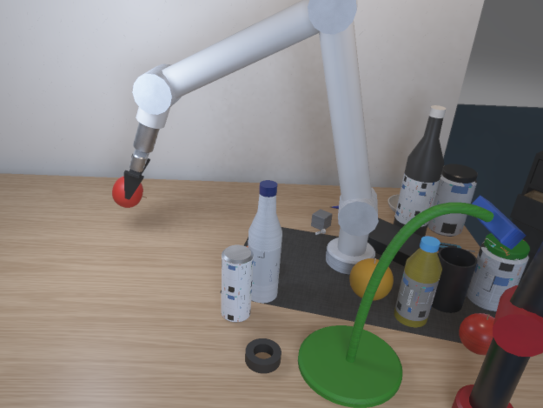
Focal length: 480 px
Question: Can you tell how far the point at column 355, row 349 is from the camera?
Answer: 744 millimeters

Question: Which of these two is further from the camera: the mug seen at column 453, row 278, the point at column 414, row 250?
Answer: The point at column 414, row 250

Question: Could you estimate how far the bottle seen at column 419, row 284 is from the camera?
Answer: 821 millimeters

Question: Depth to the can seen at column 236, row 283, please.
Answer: 799 millimeters

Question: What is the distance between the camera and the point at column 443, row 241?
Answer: 1128 millimeters

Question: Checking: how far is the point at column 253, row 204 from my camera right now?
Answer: 1228 millimeters

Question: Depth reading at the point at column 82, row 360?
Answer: 746 millimeters

